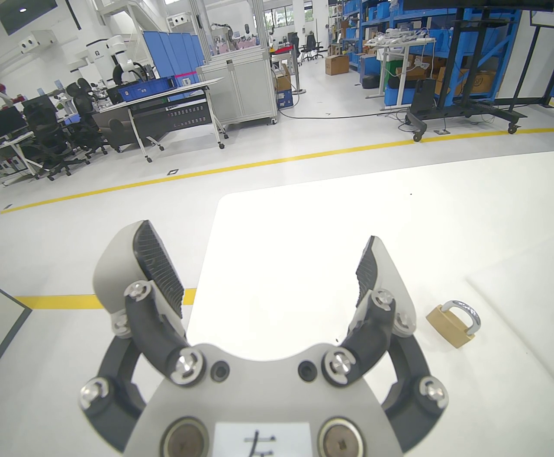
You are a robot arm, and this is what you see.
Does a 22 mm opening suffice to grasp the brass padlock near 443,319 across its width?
No.

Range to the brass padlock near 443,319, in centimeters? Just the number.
22.8

